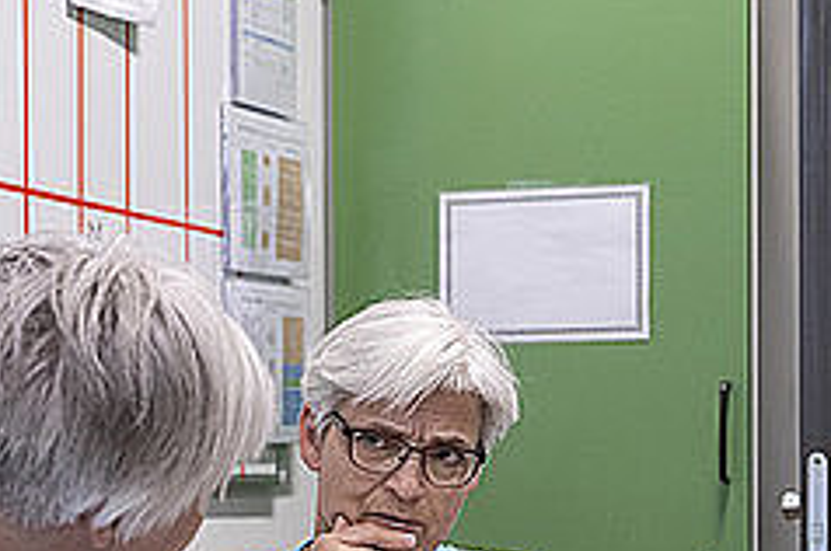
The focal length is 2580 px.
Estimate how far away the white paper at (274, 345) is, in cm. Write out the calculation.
Endpoints: (231, 278), (288, 441)
True size ~ 27.8 cm
Apparent size = sqrt((288 - 231)**2 + (441 - 278)**2) = 173 px
Depth = focal length * true size / apparent size = 2580 * 27.8 / 173 = 414.6 cm
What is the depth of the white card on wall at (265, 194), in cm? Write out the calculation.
Endpoints: (262, 115), (267, 279)
True size ~ 26.3 cm
Apparent size = sqrt((267 - 262)**2 + (279 - 115)**2) = 164 px
Depth = focal length * true size / apparent size = 2580 * 26.3 / 164 = 413.7 cm
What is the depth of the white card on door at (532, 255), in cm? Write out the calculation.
Endpoints: (438, 265), (650, 265)
True size ~ 35.0 cm
Apparent size = 650 - 438 = 212 px
Depth = focal length * true size / apparent size = 2580 * 35.0 / 212 = 425.9 cm
